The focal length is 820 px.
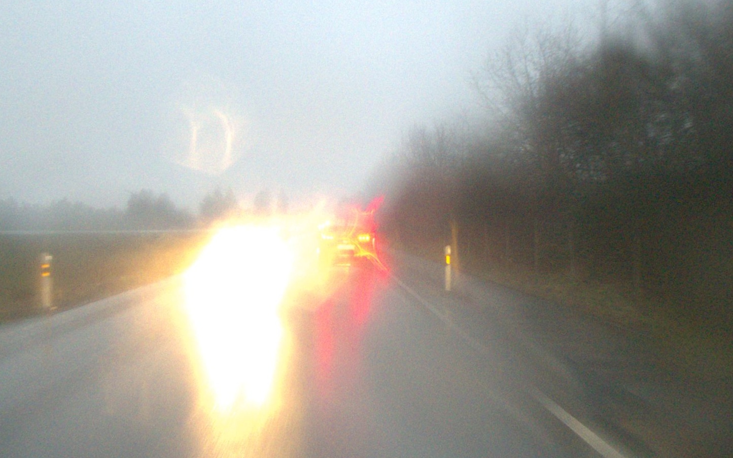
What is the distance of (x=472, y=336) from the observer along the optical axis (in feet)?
38.4

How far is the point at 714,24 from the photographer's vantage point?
14034 mm

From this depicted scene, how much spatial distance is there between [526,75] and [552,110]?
15381 millimetres

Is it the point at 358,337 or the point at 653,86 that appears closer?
the point at 653,86

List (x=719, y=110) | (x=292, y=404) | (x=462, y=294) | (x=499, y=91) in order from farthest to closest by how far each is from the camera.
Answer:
1. (x=499, y=91)
2. (x=462, y=294)
3. (x=719, y=110)
4. (x=292, y=404)

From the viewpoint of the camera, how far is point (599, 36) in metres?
19.0

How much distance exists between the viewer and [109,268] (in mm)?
26563

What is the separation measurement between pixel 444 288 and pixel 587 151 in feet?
21.7

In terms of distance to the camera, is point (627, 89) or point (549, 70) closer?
point (627, 89)

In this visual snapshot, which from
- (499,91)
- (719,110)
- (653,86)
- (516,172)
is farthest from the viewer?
(499,91)

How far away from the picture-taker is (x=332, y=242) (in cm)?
2452

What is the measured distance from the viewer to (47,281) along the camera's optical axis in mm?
16236

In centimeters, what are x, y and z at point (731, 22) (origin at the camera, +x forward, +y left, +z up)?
(1340, -592, 320)

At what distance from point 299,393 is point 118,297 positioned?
1192 centimetres

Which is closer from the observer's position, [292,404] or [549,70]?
[292,404]

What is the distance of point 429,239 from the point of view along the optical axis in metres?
20.3

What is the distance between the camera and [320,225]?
24.5 m

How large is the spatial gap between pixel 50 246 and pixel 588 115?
45.0 feet

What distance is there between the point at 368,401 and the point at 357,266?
17259mm

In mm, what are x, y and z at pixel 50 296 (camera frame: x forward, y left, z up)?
(16271, 6315, -1297)

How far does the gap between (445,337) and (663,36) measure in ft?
27.8

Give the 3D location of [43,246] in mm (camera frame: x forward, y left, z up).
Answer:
(16223, 6440, -340)

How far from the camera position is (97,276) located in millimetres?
24546
